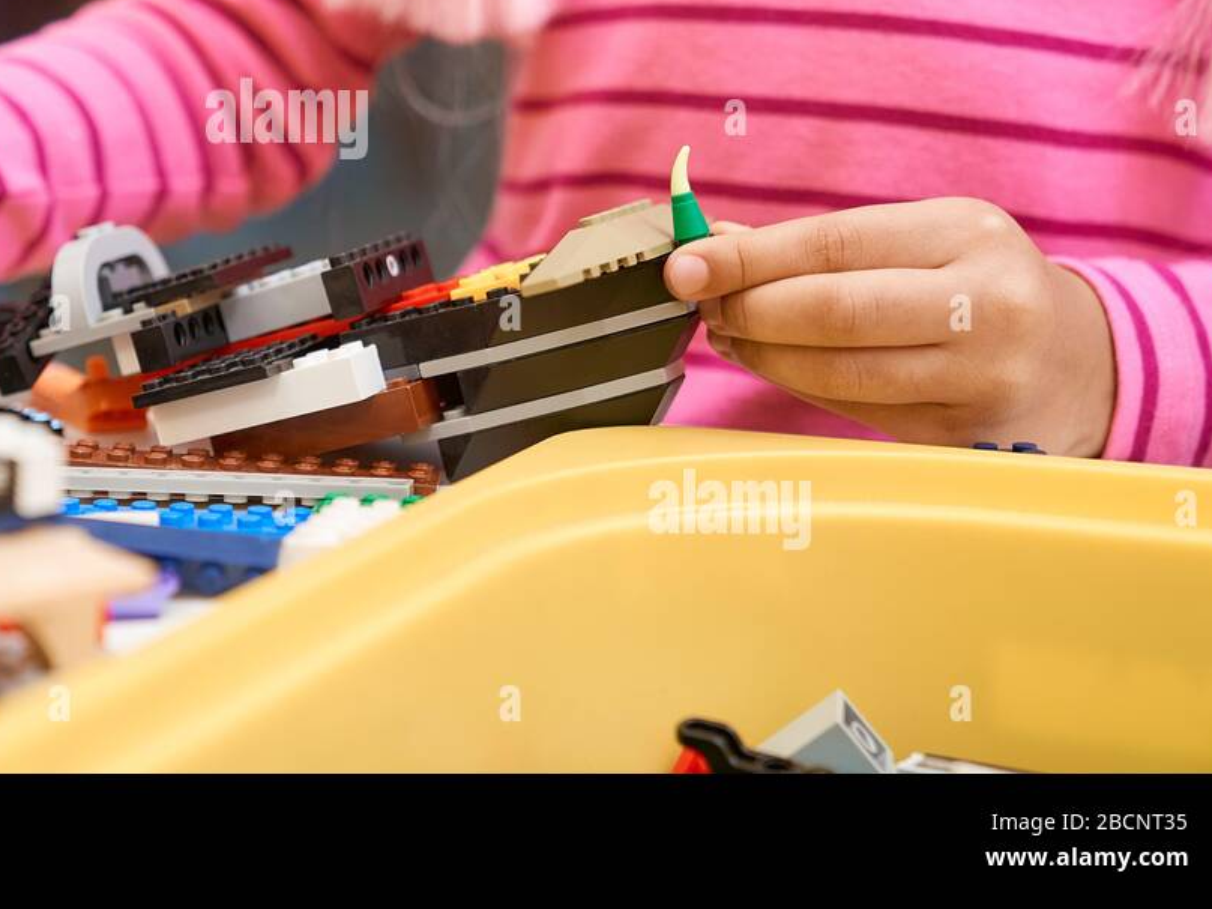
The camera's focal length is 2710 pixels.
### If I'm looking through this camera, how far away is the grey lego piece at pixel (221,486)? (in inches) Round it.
Approximately 26 in.

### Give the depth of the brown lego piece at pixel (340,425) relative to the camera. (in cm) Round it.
Roughly 67 cm.

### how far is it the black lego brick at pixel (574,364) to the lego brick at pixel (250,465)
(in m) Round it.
roughly 0.08 m

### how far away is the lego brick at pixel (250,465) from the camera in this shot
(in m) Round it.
Maybe 0.66 m.

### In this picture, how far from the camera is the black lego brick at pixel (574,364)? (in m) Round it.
It's 0.67 m away.

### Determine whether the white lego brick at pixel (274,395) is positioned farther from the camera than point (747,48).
no

